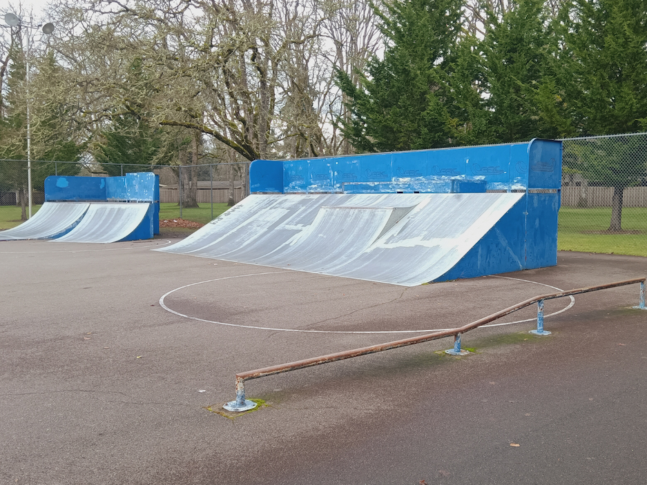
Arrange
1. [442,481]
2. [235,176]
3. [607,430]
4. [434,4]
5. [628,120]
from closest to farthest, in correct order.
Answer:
[442,481], [607,430], [628,120], [434,4], [235,176]

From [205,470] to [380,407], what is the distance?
1434 millimetres

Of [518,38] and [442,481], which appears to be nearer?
[442,481]

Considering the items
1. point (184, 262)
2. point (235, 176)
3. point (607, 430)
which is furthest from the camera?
point (235, 176)

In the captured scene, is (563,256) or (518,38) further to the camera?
(518,38)

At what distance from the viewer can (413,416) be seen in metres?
4.10

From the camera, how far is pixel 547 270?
1162 cm

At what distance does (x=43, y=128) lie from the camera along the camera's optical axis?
23.3 metres

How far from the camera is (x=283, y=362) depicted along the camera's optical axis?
17.9 ft

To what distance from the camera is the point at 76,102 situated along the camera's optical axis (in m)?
22.5

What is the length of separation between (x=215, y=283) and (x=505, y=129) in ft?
49.6

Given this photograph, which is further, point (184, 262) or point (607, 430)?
point (184, 262)

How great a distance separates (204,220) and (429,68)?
12.7 metres

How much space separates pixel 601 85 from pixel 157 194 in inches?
611

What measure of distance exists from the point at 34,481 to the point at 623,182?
66.0ft

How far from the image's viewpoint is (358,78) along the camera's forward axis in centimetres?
3307

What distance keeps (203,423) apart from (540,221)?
9.68m

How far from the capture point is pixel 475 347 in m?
5.89

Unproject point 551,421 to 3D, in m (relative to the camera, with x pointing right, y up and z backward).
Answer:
(1.54, -1.22, -3.90)

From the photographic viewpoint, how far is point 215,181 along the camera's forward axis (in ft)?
250

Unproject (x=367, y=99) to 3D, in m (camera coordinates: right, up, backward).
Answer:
(1.98, 6.38, -26.32)

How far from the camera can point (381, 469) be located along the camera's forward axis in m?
3.30

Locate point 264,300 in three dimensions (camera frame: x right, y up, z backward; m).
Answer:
(-0.85, -0.84, -8.60)
